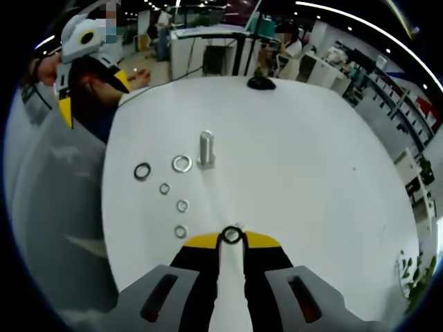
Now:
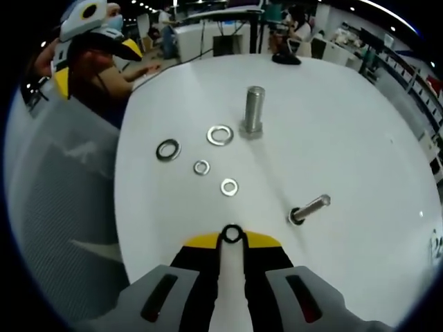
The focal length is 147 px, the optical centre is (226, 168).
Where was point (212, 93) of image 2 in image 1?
[183, 121]
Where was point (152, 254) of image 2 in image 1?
[128, 248]
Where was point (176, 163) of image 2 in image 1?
[148, 183]
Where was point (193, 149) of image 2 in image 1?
[161, 173]
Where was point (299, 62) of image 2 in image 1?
[274, 87]
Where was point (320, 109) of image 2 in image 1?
[278, 140]
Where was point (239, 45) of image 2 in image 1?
[229, 56]
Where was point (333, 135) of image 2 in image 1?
[283, 166]
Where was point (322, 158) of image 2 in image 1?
[264, 187]
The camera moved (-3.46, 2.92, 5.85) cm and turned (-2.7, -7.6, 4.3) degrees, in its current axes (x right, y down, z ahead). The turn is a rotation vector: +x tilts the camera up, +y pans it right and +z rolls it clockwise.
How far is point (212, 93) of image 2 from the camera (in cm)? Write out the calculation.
In image 1: (183, 121)
Lens distortion: too large to triangulate
Depth by eye ≈ 25.1 cm
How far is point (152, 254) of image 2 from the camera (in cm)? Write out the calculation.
In image 1: (128, 248)
Lens distortion: too large to triangulate
Depth by eye ≈ 12.0 cm
